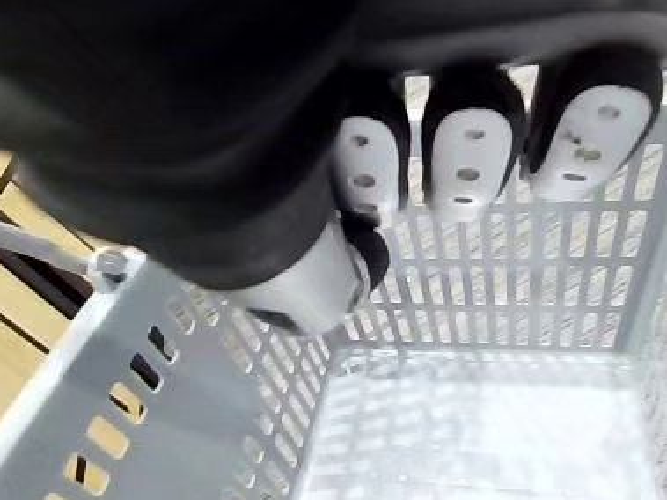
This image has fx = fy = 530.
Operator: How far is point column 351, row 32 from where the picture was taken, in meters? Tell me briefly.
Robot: Seen from the camera, point column 351, row 32 lies at a depth of 0.068 meters.
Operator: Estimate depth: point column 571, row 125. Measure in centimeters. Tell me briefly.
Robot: Seen from the camera, point column 571, row 125 lies at a depth of 8.2 centimeters.
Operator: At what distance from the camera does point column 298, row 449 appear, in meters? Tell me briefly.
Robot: Looking through the camera, point column 298, row 449 is about 0.353 meters away.
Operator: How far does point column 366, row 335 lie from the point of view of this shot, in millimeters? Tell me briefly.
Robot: The camera is separated from point column 366, row 335 by 403 millimeters.
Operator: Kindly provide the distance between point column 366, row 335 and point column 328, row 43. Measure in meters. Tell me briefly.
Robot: The distance from point column 366, row 335 to point column 328, row 43 is 0.352 meters.
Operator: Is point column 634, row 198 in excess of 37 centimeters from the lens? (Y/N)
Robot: N.
